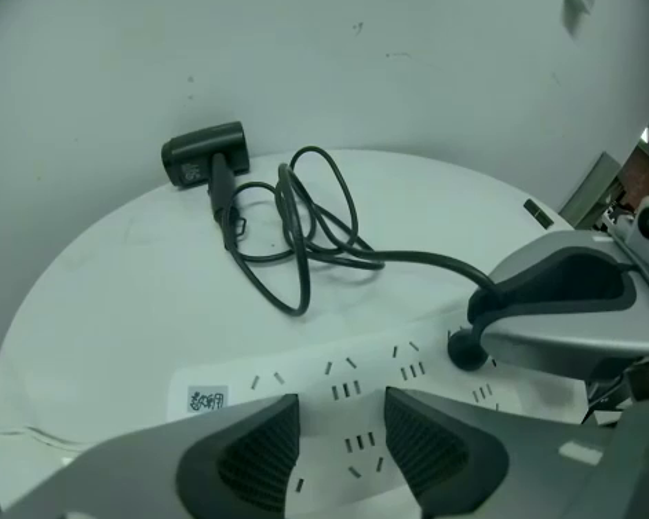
From the viewpoint of this photo, the spot at pixel (354, 336) is 15cm away.
From the viewpoint of this photo, the spot at pixel (302, 438) is 10cm away.
From the viewpoint of this photo, the spot at pixel (448, 142) is 40cm away.
From the viewpoint of this photo, the spot at pixel (237, 255) is 19cm away.
From the viewpoint of this photo, the spot at pixel (261, 393) is 12cm away.
